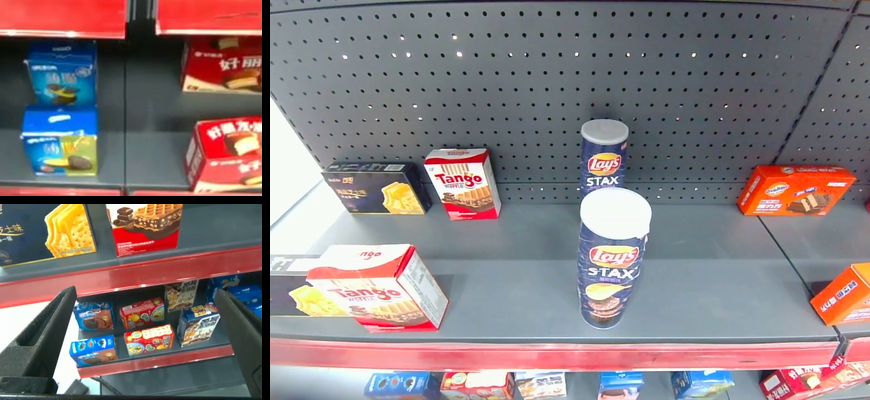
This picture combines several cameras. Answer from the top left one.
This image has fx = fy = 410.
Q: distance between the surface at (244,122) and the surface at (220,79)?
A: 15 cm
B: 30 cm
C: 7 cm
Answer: A
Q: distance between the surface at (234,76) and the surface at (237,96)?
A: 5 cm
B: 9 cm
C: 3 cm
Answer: A
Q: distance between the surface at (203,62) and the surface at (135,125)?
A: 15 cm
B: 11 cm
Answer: A
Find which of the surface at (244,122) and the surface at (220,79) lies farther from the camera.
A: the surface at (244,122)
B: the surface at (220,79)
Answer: B
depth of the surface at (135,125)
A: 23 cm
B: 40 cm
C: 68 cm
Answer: C
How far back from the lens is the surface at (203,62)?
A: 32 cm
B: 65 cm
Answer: B
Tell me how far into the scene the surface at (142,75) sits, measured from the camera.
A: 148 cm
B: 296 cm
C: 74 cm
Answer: C
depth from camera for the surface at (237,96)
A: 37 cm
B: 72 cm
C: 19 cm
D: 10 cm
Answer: B
